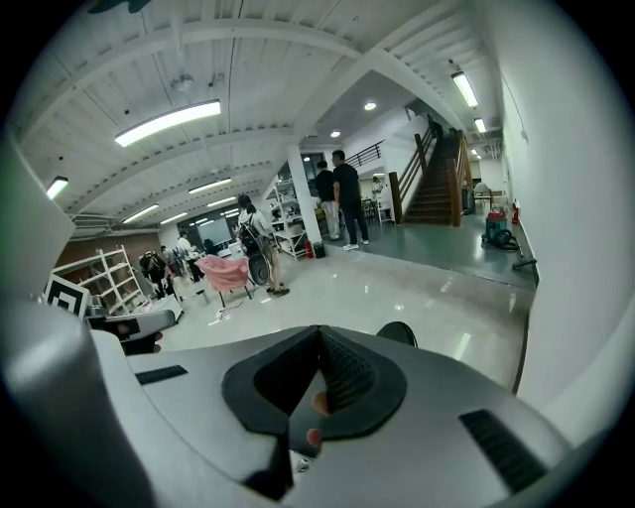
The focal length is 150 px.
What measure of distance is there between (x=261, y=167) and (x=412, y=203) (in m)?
4.368

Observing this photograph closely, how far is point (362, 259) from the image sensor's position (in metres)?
2.343

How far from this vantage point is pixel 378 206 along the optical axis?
12.714 feet

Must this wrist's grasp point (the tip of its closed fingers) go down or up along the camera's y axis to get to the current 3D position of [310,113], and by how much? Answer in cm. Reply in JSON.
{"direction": "up", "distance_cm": 233.1}

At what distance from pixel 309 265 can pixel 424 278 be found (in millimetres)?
2141

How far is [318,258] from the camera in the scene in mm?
3350

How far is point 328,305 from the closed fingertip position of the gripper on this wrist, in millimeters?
1711

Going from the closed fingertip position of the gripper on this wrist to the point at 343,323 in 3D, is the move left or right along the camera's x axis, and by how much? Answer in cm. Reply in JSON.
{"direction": "right", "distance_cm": 23.9}

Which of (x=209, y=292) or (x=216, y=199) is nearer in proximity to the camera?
(x=209, y=292)

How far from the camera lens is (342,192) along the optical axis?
224.4 cm

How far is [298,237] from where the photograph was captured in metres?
3.708

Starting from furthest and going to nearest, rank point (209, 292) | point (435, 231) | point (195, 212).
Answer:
1. point (195, 212)
2. point (209, 292)
3. point (435, 231)

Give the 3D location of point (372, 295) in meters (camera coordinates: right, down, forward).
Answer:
(0.618, 0.510, 1.676)

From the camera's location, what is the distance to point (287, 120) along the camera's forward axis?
7.281 feet

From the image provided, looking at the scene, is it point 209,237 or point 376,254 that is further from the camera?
point 209,237

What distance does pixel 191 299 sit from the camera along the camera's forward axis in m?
2.736

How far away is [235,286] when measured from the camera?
2.181m

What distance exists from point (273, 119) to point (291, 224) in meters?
2.350

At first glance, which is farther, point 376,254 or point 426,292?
point 376,254

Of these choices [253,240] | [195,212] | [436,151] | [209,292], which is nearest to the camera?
[253,240]

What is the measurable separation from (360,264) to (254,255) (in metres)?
1.652

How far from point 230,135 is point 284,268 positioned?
283.8 centimetres

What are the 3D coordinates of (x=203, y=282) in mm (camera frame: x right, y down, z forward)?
(-3408, 893, 3718)

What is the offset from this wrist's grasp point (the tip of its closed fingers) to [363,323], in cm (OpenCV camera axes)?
(41.7, 62.6, 119.7)

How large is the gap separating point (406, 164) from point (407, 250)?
9.757 feet

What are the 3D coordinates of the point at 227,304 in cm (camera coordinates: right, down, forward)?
(-157.7, 89.3, 225.3)

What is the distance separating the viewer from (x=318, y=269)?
9.151 ft
